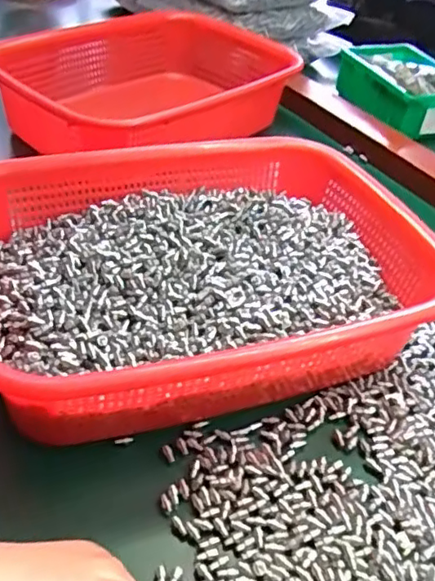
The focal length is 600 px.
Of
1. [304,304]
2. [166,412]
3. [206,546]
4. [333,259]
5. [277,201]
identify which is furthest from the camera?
[277,201]

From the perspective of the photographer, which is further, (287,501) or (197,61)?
(197,61)

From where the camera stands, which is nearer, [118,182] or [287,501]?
[287,501]

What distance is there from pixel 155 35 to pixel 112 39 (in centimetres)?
5.8

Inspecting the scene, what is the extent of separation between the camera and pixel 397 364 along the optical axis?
391 mm

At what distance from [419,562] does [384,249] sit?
0.667 ft

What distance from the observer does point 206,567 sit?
0.278 m

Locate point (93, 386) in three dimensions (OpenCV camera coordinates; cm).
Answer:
(-5.4, 4.2, 26.1)

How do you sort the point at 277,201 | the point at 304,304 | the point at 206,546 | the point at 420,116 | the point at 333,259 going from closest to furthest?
the point at 206,546, the point at 304,304, the point at 333,259, the point at 277,201, the point at 420,116

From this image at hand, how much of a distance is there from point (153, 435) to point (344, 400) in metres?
0.117

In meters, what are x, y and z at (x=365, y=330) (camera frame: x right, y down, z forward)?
(0.075, 0.020, 0.312)

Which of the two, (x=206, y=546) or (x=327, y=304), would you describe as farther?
(x=327, y=304)

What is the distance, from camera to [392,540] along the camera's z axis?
0.298m

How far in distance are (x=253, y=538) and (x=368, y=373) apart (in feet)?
0.442

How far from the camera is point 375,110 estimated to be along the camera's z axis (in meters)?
0.688

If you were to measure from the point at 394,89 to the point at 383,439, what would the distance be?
1.451 ft

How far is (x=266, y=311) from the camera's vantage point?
0.355 meters

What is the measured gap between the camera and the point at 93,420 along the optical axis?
30.1 cm

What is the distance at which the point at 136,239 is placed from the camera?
15.41 inches

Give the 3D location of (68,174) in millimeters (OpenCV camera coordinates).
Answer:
(-104, -81, 408)

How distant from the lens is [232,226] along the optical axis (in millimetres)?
432

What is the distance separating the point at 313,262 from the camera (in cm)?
39.5

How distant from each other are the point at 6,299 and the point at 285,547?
0.196 m
